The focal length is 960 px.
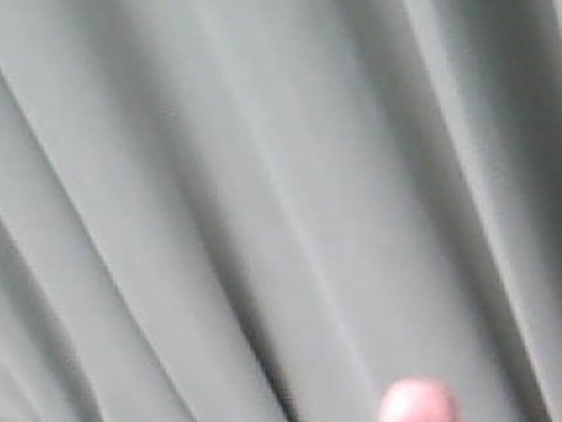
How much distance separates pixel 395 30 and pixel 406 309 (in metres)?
0.166

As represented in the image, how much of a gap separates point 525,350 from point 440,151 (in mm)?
131

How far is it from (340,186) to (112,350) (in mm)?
287

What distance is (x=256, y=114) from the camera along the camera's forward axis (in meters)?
0.572

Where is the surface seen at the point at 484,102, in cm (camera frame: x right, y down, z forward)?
(10.5, -5.6, 49.0)

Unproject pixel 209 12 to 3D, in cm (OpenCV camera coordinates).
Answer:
(-3.9, -11.1, 55.8)

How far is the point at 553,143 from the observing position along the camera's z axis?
50.5 cm

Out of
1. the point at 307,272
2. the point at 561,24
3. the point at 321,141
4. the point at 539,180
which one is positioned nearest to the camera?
the point at 561,24

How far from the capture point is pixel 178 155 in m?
0.658

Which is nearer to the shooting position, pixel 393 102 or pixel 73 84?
pixel 393 102

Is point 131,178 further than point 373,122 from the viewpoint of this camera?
Yes

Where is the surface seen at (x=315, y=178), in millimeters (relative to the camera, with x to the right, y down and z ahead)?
(20, -19, 568)

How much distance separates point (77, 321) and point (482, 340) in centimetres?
34.0

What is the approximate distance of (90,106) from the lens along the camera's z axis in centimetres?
64.1

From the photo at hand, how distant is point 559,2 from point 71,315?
465mm

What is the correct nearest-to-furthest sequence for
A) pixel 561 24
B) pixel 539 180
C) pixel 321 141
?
pixel 561 24 → pixel 539 180 → pixel 321 141

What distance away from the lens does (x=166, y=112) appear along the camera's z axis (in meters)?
0.647

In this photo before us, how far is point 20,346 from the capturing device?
2.771 ft

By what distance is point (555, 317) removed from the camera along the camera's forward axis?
1.728ft

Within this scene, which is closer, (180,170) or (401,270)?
(401,270)

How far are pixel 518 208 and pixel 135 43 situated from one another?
272mm

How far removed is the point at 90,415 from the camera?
869mm

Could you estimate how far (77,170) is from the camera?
0.666m
